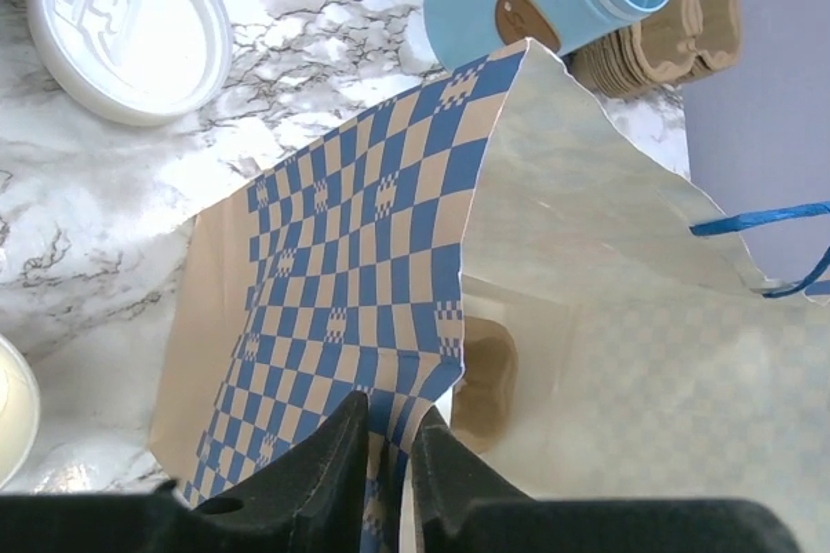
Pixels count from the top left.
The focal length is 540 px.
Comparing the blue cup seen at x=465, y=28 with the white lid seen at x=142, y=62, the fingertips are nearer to the white lid.
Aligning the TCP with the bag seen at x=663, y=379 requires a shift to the right.
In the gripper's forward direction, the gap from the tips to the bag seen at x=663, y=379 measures 124 mm.
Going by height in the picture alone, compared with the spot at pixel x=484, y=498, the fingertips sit higher.
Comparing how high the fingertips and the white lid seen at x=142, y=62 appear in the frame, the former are lower.
